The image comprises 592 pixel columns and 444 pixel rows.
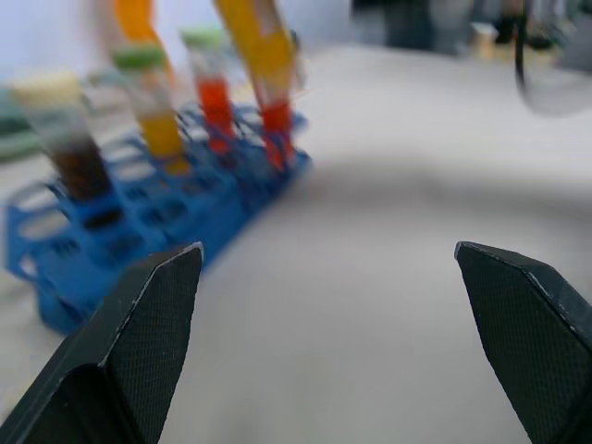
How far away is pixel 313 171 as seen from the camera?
0.341 metres

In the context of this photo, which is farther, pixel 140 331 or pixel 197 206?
pixel 197 206

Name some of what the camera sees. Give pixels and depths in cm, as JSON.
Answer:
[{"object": "rack", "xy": [120, 232], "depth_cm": 20.9}, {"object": "yellow tube", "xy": [258, 47], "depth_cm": 21.3}]

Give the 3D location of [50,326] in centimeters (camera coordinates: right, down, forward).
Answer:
(-14.2, 6.0, 21.1)

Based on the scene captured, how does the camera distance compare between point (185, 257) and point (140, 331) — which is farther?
point (185, 257)

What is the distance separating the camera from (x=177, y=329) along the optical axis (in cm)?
8.1

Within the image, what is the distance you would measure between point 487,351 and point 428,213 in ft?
0.650

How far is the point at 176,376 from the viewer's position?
0.079m

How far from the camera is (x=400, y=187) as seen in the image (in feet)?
1.011

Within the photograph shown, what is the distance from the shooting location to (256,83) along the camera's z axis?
0.781 feet

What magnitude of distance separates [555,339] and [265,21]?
0.205m

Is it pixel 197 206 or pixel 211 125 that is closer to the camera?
pixel 197 206

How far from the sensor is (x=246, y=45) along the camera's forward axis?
0.211m

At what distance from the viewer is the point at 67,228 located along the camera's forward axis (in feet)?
0.702

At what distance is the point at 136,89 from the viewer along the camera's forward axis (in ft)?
0.820

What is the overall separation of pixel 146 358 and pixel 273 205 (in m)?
0.237

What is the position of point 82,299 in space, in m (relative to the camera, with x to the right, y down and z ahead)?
(-0.101, 0.036, 0.173)

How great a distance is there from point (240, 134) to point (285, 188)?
2.37 inches
